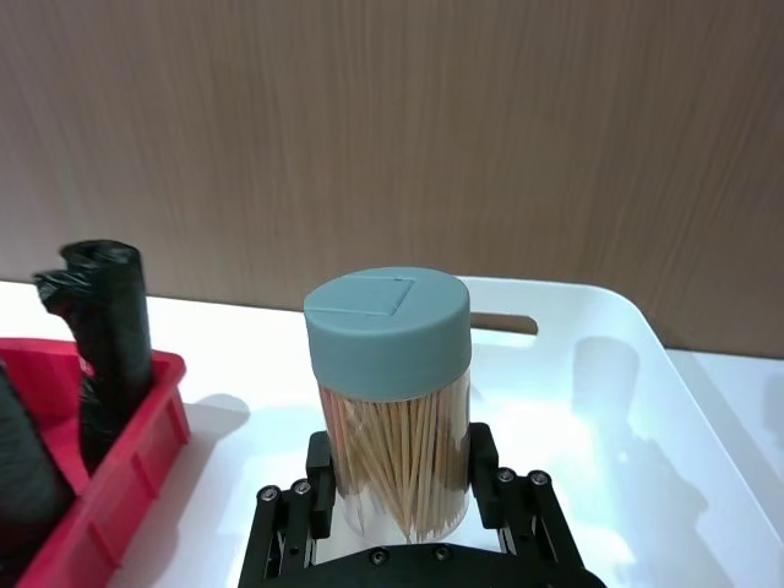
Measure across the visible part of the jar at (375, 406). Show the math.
Physical size ~ 3.9 cm
Opposite edges: (324, 410), (468, 400)
Size in the image = sqrt((468 - 324)**2 + (410 - 400)**2) = 144 px
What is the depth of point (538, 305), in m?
0.358
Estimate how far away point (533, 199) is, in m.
0.410
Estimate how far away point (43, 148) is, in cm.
45.2
